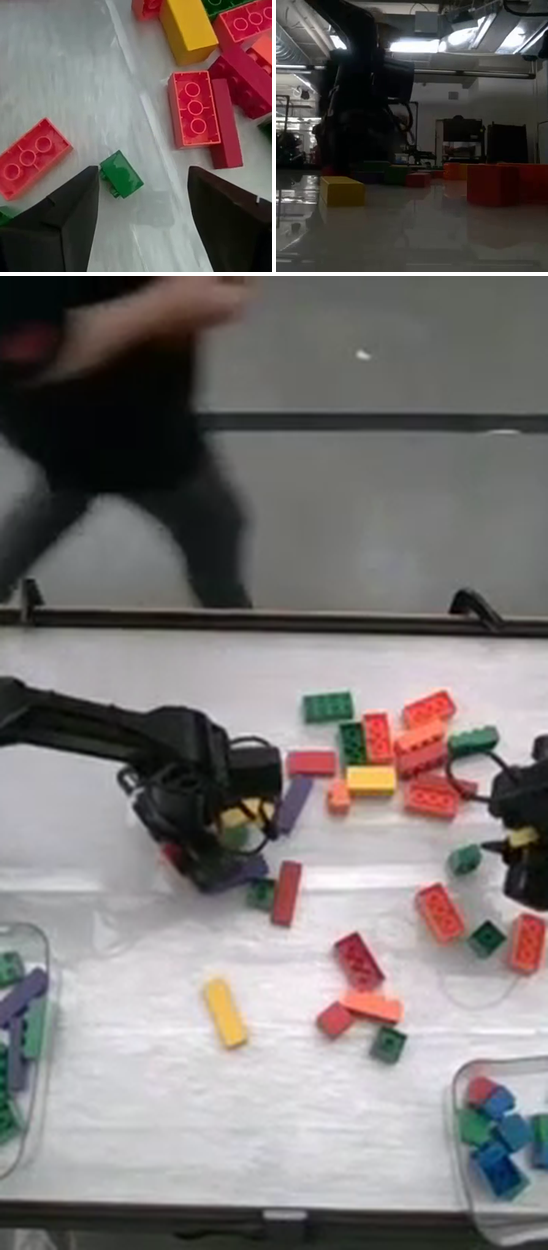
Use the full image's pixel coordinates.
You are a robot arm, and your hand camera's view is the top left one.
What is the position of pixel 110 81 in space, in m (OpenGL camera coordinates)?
(-0.025, 0.051, -0.232)

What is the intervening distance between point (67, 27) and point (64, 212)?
22.1 centimetres

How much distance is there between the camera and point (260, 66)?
22.5cm

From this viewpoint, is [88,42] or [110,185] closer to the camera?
[110,185]

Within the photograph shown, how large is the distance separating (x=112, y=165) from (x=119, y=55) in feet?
0.372

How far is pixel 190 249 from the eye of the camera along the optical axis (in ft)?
0.693

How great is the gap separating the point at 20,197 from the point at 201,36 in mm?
206

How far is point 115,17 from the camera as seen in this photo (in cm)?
24.6

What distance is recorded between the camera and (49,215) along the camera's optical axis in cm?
6.1

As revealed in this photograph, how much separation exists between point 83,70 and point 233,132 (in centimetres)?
14.4

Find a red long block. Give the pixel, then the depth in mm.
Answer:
(27,158), 193 mm

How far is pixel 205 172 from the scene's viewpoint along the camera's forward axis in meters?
0.100

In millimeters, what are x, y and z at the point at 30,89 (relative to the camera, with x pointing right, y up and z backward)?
(-97, 42, -222)

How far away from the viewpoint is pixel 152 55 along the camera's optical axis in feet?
0.795

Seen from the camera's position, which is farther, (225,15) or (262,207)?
(225,15)

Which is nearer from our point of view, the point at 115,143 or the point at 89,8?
the point at 115,143

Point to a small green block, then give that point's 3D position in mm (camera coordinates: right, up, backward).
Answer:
(121, 173), at (-11, -28, -183)

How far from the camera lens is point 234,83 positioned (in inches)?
8.66

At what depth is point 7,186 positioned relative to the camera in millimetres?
186
